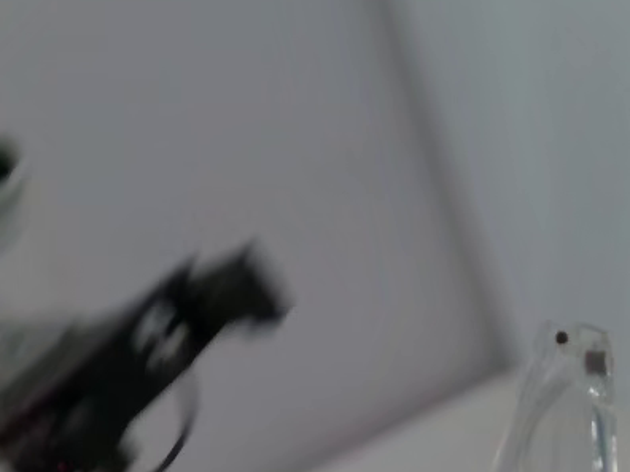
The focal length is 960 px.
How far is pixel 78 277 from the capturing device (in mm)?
811

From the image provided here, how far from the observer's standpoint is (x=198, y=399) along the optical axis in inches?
33.76

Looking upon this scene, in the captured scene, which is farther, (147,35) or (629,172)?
(147,35)

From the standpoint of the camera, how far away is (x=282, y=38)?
2.789 feet

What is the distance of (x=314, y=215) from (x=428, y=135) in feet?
0.43

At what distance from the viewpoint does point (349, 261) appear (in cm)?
89.3

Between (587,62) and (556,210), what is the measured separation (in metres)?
0.14

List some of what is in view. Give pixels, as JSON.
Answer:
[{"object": "clear glasses", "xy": [562, 450]}]

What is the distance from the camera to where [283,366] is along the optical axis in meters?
0.88

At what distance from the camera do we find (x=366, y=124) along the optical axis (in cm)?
88.5

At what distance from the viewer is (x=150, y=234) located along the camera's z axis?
828 millimetres

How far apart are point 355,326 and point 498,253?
0.482 feet

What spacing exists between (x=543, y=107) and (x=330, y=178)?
8.90 inches

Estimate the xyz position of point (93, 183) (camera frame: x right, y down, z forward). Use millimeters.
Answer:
(-188, -44, 807)

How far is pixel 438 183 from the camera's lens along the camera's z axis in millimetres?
916

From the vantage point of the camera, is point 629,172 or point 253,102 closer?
point 629,172

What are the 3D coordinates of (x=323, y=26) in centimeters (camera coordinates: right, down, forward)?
(0.8, -19.0, 86.2)
